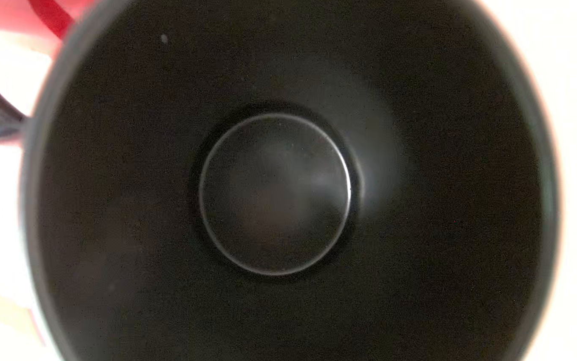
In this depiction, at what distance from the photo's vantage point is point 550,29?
14.4 cm

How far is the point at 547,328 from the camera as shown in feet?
0.50

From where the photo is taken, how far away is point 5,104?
0.06 m

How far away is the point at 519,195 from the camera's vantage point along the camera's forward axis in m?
0.06

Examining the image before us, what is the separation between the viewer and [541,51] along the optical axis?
5.69 inches

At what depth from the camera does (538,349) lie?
0.497 feet

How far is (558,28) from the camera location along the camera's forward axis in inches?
5.68

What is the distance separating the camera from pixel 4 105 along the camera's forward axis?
61 millimetres
